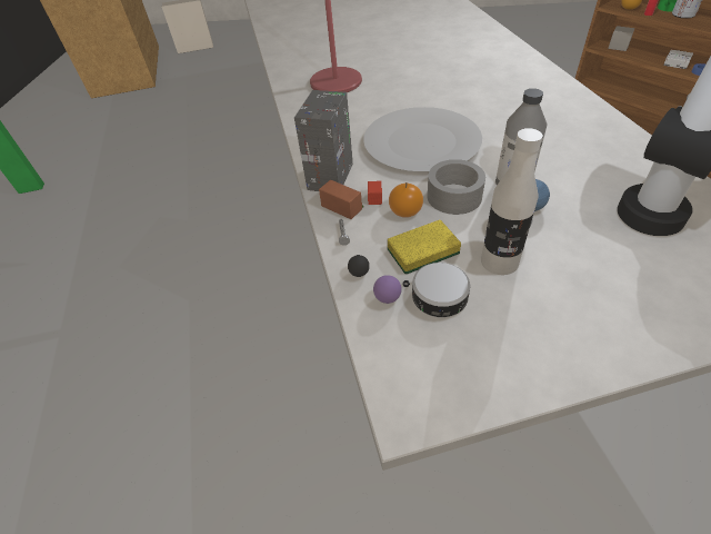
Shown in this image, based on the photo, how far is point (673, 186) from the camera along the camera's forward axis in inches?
27.71

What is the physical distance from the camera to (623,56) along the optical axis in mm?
1762

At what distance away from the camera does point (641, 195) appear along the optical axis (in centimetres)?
75.5

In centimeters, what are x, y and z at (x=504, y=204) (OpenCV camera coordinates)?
(20.5, -8.6, 62.6)

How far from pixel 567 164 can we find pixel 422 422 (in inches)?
24.31

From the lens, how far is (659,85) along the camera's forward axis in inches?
74.02

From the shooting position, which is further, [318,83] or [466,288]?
[318,83]

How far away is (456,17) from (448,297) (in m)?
1.181

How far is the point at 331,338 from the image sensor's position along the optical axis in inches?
59.93

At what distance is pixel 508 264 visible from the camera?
703 millimetres

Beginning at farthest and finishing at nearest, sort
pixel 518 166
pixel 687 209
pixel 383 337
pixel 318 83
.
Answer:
1. pixel 318 83
2. pixel 687 209
3. pixel 383 337
4. pixel 518 166

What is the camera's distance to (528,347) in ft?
2.067

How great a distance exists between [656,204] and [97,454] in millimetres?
1496

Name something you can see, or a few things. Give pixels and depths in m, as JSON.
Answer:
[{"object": "block", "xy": [340, 199], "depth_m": 0.815}, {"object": "bottle", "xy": [512, 207], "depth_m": 0.622}, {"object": "ball", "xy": [358, 266], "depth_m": 0.714}]

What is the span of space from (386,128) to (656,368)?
693mm

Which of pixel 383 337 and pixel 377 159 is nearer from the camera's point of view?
pixel 383 337

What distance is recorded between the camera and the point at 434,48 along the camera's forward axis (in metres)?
1.312

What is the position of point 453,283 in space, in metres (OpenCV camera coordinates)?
(0.145, 0.024, 0.672)
